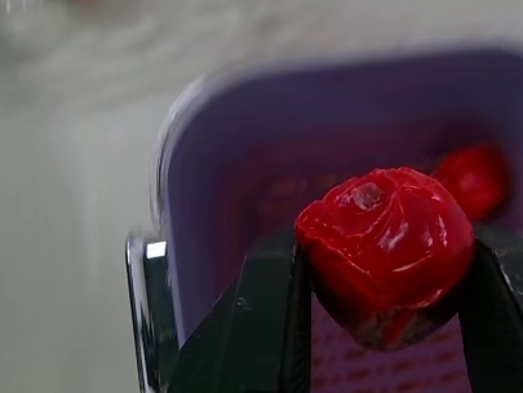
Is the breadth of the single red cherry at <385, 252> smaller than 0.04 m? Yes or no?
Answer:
yes
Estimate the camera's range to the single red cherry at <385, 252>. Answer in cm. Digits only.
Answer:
8
